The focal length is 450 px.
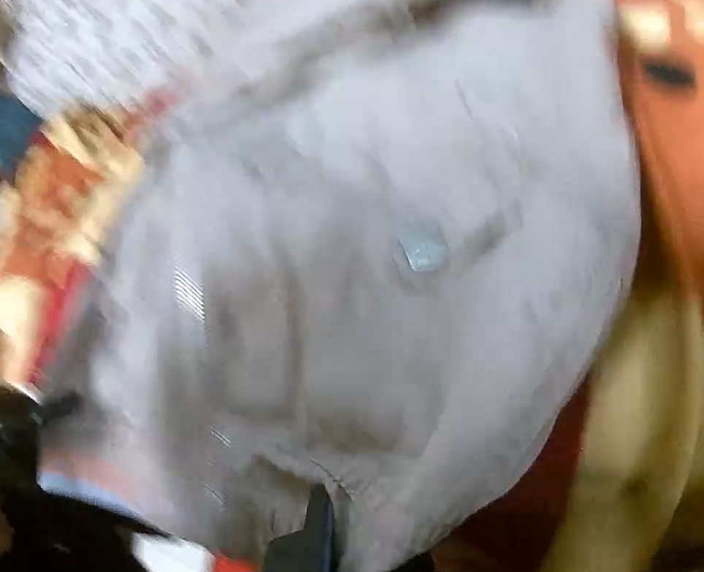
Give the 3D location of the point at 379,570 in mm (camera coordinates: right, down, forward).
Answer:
(6, 55, 75)

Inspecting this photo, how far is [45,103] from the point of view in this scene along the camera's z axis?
2.620 feet

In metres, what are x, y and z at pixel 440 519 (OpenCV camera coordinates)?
(0.019, 0.047, 0.082)

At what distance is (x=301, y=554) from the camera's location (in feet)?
0.26

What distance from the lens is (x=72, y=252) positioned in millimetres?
562

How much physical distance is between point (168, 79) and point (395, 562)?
744 millimetres

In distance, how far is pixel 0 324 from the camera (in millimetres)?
544

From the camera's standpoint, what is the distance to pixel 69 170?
65.0cm

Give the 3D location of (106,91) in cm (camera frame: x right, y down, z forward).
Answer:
(-44.2, -38.8, 69.4)

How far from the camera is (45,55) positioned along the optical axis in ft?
2.30

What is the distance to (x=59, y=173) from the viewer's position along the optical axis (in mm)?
652

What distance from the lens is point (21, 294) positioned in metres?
0.55

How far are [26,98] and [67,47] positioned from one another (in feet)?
0.85

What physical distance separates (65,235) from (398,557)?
0.70 meters

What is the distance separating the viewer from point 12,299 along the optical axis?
1.817ft

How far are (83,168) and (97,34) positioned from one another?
273 mm
